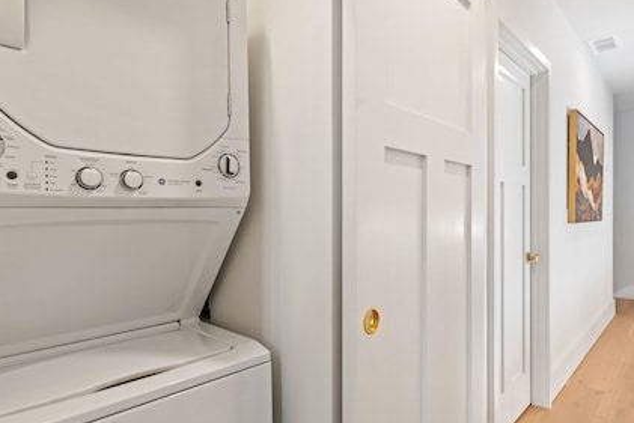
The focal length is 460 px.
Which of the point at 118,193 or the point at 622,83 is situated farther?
the point at 622,83

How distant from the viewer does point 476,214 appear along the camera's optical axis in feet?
4.71

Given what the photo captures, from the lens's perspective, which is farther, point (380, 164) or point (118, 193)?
point (380, 164)

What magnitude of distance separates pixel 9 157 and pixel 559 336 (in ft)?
9.70

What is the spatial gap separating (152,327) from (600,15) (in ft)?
10.4

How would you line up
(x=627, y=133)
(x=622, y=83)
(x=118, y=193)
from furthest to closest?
(x=627, y=133), (x=622, y=83), (x=118, y=193)

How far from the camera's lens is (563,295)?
9.30 feet

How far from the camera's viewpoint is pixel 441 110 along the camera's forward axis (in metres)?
1.25

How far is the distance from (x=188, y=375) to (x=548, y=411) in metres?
2.36

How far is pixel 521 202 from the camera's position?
243cm

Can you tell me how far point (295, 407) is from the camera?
102cm

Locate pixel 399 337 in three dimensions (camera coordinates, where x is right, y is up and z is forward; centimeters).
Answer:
(20, -30, 110)

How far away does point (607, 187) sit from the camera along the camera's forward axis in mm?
4256

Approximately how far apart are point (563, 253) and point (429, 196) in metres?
2.11

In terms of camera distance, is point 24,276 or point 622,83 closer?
point 24,276

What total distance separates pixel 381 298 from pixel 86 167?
645 millimetres

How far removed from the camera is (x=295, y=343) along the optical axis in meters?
1.02

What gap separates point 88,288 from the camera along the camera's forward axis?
0.93m

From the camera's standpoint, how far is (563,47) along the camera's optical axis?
280 cm

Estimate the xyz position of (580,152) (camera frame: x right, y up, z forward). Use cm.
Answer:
(187, 42, 309)

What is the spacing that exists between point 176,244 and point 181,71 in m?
0.36

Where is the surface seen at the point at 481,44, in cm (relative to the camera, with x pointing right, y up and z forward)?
(55, 56, 146)

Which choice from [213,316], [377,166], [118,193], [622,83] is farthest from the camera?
[622,83]
